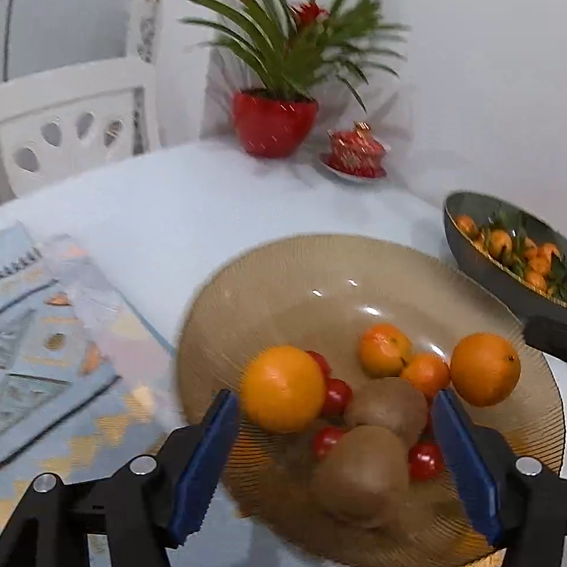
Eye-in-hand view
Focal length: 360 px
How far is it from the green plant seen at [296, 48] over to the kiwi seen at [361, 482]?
574 millimeters.
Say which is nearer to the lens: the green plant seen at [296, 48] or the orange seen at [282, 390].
The orange.
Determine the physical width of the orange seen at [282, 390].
53 millimeters.
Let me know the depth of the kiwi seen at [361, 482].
168 millimeters.
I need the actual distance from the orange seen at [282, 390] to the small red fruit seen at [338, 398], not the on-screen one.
49 millimeters.
